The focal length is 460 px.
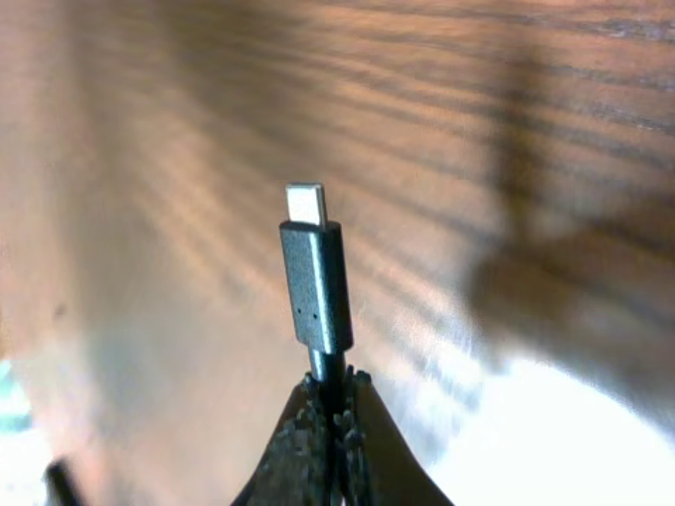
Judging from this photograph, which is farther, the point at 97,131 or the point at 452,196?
the point at 97,131

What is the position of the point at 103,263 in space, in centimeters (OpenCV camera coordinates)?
(-15.5, 0.7, 29.4)

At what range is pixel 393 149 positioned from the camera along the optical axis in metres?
0.12

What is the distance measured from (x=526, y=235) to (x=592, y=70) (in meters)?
0.03

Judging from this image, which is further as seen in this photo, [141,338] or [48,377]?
[48,377]

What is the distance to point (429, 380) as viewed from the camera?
122mm

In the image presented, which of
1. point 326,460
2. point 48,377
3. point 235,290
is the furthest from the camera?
point 48,377

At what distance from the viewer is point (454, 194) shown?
0.352 feet

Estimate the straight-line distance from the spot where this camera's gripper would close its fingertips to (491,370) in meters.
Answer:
0.04

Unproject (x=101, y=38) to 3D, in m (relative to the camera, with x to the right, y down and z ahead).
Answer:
(-0.124, -0.113, 0.233)

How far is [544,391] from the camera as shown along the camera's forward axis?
0.10 meters

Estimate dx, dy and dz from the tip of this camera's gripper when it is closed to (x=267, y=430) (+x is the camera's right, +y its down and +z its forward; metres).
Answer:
(-0.025, 0.038, 0.090)

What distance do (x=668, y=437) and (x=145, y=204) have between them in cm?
22.4

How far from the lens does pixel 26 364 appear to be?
592mm

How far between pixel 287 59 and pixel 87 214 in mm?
225

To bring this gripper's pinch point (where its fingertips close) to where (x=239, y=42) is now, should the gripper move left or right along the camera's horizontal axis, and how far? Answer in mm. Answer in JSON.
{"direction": "left", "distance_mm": 30}

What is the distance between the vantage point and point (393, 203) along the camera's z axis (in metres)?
0.12

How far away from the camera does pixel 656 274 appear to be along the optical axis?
3.25 inches

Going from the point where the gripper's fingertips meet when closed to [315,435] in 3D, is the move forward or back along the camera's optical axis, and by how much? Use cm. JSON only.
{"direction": "back", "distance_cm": 2.6}

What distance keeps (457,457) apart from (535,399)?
0.098 ft

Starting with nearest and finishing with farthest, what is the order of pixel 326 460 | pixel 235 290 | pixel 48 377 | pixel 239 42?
pixel 326 460 < pixel 239 42 < pixel 235 290 < pixel 48 377

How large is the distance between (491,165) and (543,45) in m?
0.03

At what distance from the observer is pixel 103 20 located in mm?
229

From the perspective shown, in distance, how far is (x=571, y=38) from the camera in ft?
0.28

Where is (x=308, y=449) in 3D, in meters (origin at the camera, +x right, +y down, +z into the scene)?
(-0.004, 0.028, 0.066)

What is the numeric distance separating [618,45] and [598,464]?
0.08 meters

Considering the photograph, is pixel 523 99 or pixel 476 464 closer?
pixel 523 99
